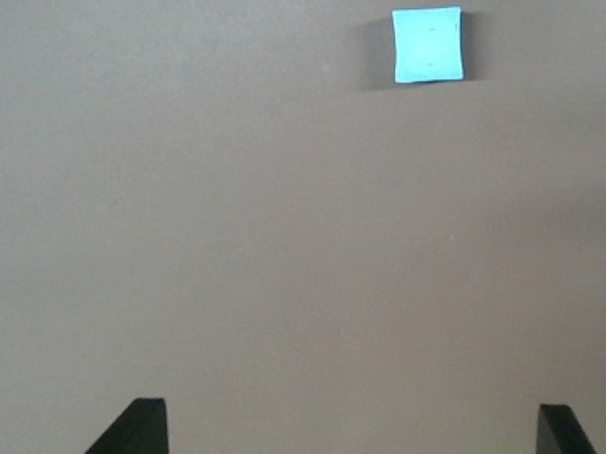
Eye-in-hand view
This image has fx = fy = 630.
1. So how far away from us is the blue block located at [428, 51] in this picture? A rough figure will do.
The blue block located at [428, 51] sits 57 centimeters from the camera.
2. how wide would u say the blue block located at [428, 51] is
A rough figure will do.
In reality, the blue block located at [428, 51] is 6 centimeters wide.
